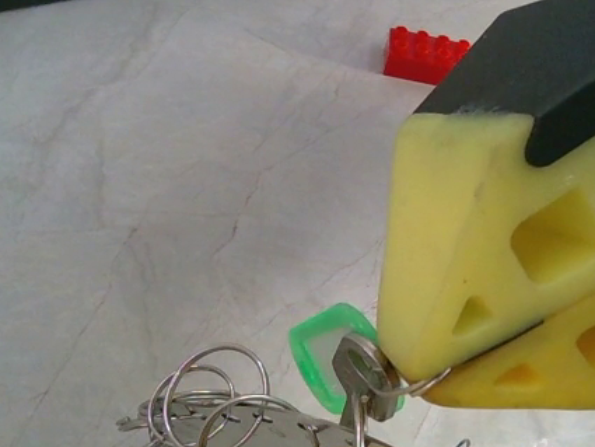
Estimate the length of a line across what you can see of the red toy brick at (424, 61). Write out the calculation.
Real span ≈ 3.7 cm
Endpoints: (421, 81), (430, 33)
Apparent span = sqrt((430 - 421)^2 + (81 - 33)^2) = 49 px
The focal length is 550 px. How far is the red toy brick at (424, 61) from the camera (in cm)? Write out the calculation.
Depth = focal length * real span / apparent span = 550 * 3.7 / 49 = 41.5 cm
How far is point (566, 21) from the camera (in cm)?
7.3
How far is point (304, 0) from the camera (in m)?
0.434
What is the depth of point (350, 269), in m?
0.315
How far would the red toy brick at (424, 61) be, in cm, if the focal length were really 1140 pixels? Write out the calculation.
Depth = focal length * real span / apparent span = 1140 * 3.7 / 49 = 86.1 cm
